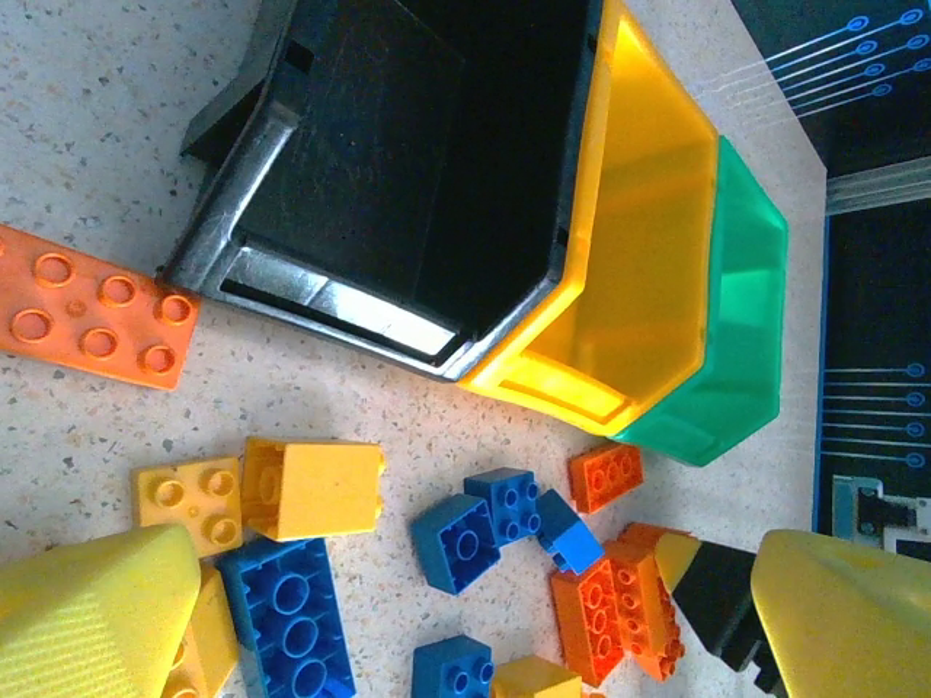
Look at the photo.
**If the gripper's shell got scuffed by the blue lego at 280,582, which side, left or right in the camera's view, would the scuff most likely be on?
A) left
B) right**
A)

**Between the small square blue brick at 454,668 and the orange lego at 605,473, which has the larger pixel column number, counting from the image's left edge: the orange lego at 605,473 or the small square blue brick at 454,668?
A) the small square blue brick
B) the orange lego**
B)

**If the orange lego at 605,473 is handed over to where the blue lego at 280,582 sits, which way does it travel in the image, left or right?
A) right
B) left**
B)

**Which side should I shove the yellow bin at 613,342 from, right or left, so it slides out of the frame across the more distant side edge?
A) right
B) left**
A)

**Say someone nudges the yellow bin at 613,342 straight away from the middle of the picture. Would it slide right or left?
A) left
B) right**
B)

